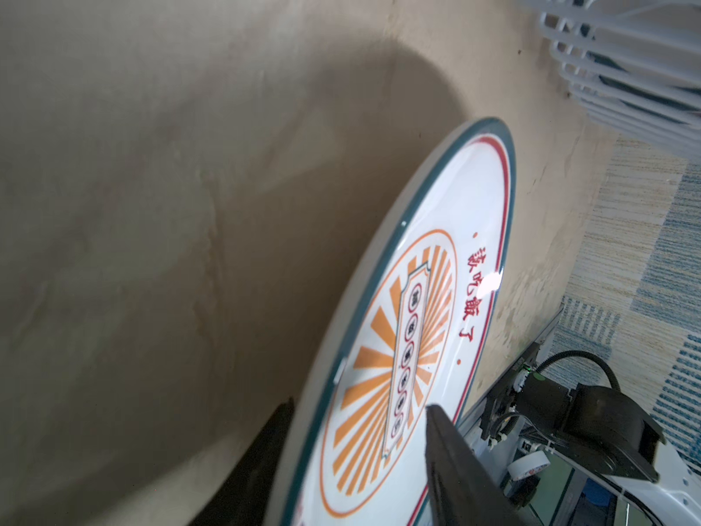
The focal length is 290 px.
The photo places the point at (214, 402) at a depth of 9 centimetres.
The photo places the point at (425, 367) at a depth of 17 centimetres.
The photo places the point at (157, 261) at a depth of 7 centimetres.
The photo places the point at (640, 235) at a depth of 53 centimetres.
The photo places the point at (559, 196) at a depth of 32 centimetres.
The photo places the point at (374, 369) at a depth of 12 centimetres.
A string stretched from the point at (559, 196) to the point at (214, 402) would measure 38 centimetres.
